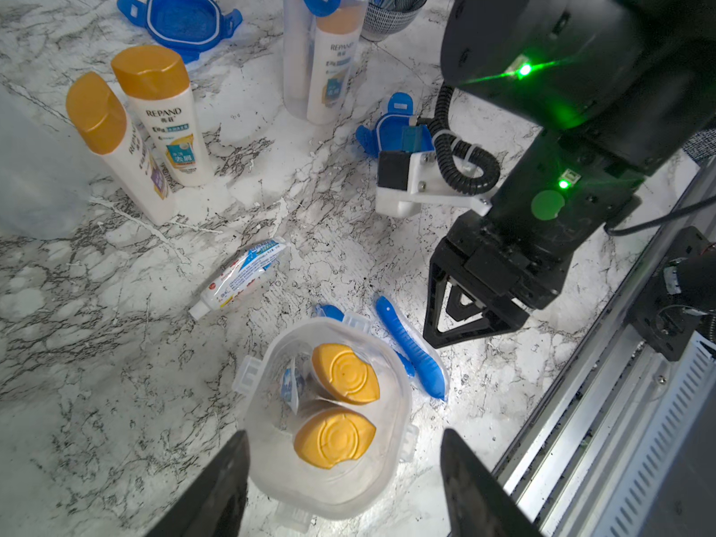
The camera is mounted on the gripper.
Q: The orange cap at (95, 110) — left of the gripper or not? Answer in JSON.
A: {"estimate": true}
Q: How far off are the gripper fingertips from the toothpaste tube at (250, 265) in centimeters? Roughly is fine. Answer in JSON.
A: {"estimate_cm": 20}
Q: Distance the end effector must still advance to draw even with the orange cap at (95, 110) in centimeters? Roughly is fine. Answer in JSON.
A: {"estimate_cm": 13}
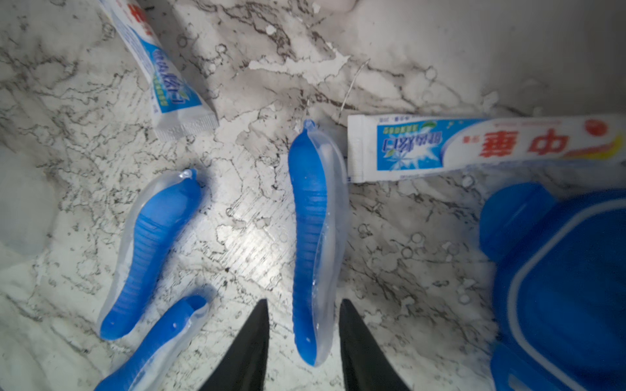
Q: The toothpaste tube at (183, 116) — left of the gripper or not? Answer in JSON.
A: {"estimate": true}
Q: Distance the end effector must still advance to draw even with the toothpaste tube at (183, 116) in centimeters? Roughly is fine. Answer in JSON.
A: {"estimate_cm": 5}
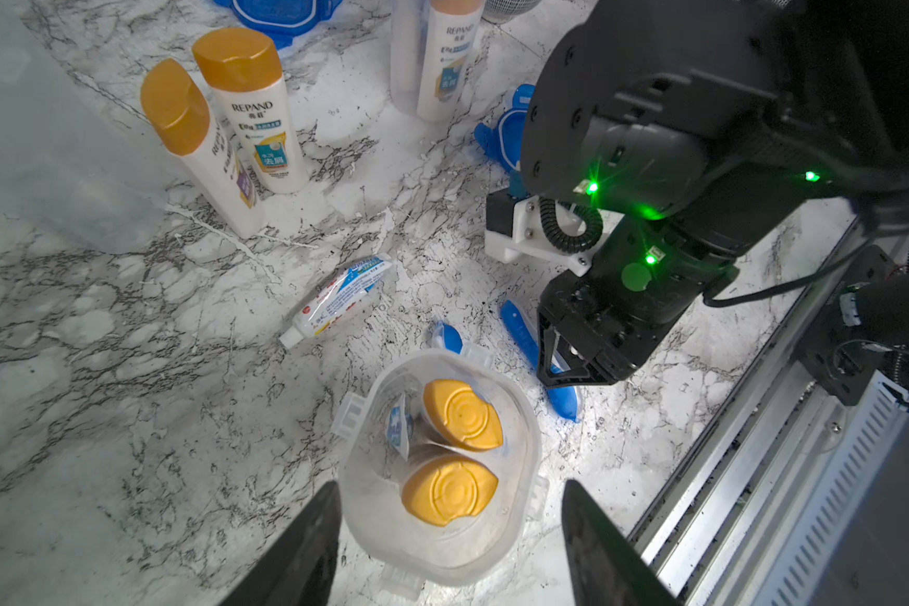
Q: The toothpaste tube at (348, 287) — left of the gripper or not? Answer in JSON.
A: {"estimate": true}
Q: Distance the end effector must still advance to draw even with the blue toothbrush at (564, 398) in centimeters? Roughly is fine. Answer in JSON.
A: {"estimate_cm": 15}
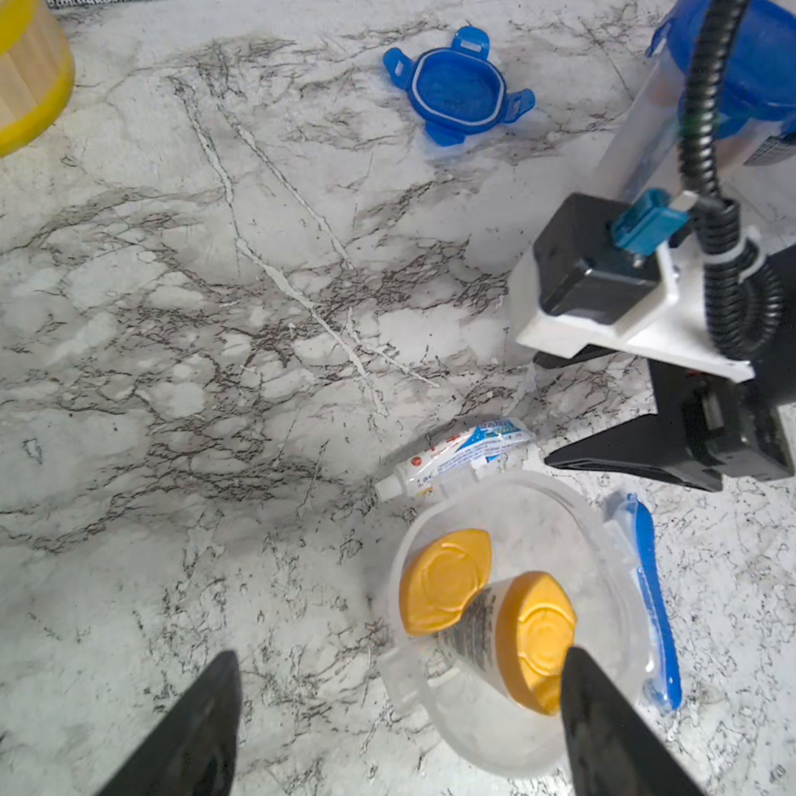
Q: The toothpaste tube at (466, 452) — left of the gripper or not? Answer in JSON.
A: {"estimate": false}
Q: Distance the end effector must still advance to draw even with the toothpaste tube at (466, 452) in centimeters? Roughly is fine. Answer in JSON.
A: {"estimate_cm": 18}
